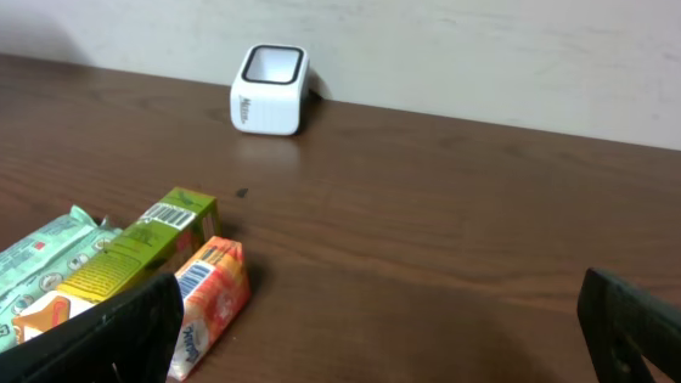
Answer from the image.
What's the straight-line gap from fingertip to the green-and-white packet near (44, 257) in millimetres? Number only.
283
How far are the fingers' ends from the white scanner near (269, 91) in millimetres? Number only.
428
